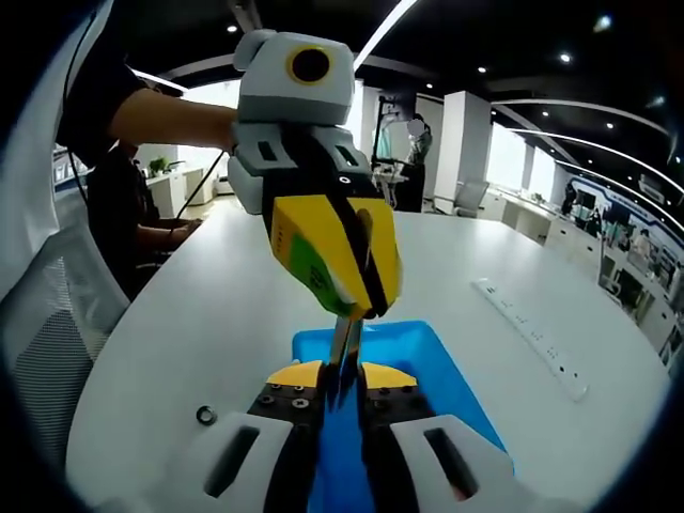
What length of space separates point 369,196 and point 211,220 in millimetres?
602

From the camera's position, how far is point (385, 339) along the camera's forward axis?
19.2 cm

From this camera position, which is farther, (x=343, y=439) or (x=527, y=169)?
(x=527, y=169)

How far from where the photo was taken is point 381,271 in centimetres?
7.8

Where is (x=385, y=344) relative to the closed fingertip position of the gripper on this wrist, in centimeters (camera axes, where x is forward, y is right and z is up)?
(6.8, 3.5, -1.4)

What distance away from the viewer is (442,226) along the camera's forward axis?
67.1cm

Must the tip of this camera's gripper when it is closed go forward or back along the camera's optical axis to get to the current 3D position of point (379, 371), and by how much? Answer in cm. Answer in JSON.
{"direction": "back", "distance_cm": 2.9}

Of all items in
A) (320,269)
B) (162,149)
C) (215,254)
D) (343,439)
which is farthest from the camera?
(162,149)

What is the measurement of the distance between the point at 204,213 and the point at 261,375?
358.8cm

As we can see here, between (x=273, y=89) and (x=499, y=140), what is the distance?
5.386 metres

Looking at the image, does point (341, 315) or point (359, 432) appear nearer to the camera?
point (341, 315)

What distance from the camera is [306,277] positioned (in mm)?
82

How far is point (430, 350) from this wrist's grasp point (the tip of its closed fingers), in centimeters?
9.2

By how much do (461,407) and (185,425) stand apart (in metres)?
0.223

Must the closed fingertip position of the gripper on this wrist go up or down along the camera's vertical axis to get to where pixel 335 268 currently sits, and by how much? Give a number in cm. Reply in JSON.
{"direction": "up", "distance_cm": 6.0}

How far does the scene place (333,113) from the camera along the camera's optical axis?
0.129m

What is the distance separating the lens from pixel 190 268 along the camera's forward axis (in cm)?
33.3

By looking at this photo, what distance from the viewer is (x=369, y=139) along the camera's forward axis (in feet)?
12.730

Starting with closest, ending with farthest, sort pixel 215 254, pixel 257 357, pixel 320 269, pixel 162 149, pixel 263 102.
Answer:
pixel 320 269
pixel 263 102
pixel 257 357
pixel 215 254
pixel 162 149

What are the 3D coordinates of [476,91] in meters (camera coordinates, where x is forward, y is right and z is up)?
(2.682, 2.417, 3.092)

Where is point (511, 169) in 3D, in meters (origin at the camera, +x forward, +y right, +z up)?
(3.764, 3.821, 2.094)

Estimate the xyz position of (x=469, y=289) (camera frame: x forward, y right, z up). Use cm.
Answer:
(34.5, 21.9, -4.7)

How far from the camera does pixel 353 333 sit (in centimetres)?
9.0

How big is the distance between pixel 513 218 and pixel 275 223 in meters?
3.290

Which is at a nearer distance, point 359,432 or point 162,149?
point 359,432

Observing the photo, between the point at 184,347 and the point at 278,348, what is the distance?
11.0cm

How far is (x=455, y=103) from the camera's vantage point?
9.991 ft
